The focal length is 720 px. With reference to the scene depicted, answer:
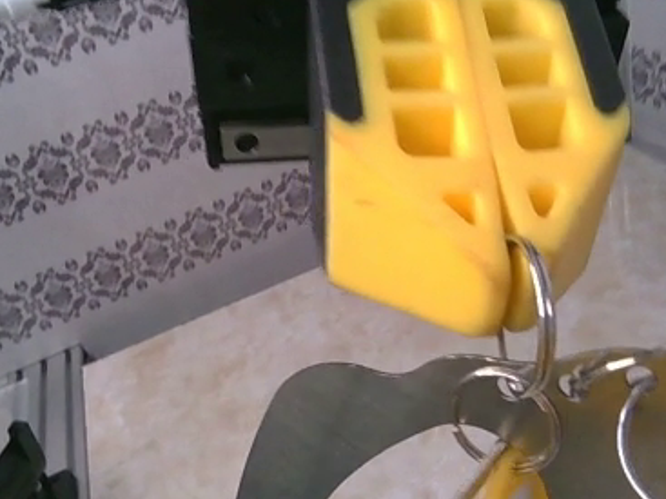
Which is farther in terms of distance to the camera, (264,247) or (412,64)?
(264,247)

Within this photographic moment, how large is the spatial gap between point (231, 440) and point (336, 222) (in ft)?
1.812

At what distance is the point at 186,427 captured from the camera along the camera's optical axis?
26.28 inches

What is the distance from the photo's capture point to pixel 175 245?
2.729 feet

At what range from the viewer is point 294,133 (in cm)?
18.3

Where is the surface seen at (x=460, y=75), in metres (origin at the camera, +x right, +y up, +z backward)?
(0.021, 0.029, -0.120)

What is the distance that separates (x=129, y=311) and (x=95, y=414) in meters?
0.157

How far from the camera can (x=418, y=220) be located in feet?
0.358

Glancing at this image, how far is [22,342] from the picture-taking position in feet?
2.683

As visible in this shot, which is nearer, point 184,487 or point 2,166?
point 184,487

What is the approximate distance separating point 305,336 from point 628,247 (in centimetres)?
34.0

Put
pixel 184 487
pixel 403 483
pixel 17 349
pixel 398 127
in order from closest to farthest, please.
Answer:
1. pixel 398 127
2. pixel 403 483
3. pixel 184 487
4. pixel 17 349

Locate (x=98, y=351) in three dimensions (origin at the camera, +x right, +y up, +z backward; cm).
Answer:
(-28.2, -12.3, -85.5)

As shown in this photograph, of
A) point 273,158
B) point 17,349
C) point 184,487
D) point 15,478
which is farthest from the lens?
point 17,349

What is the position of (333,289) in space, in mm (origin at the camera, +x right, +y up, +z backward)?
(0, -45, -798)

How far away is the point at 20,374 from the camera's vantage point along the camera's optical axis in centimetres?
82.2

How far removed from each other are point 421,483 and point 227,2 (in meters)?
0.461

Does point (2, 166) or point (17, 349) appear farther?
point (17, 349)

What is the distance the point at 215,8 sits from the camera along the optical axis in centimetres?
15.4

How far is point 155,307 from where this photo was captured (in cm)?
85.5

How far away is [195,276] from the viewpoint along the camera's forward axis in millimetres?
856

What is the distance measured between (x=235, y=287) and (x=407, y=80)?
0.772 meters
